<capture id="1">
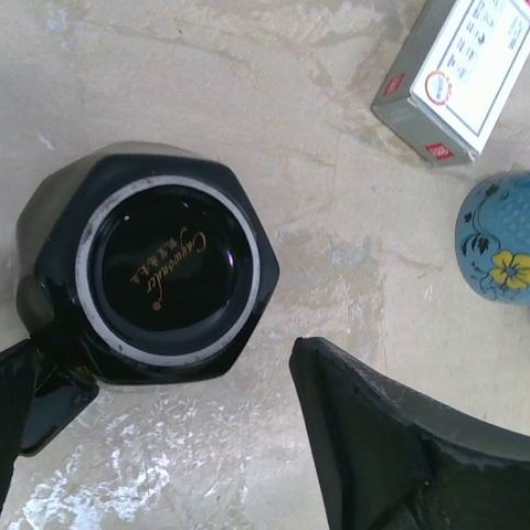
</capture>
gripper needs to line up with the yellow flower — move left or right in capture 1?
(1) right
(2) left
(1)
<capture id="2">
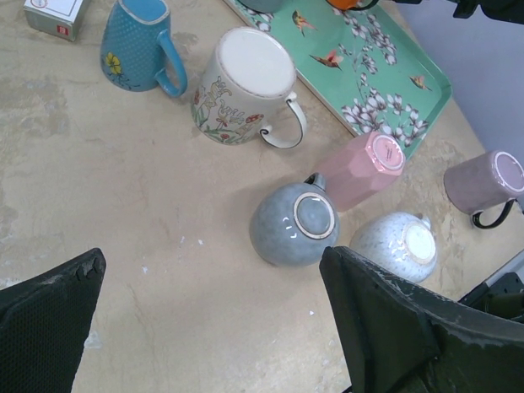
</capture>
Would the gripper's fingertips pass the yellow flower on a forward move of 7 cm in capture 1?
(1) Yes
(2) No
(2)
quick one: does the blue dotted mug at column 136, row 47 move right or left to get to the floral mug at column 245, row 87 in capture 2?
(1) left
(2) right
(2)
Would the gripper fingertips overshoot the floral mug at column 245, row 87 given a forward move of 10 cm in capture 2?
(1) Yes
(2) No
(2)
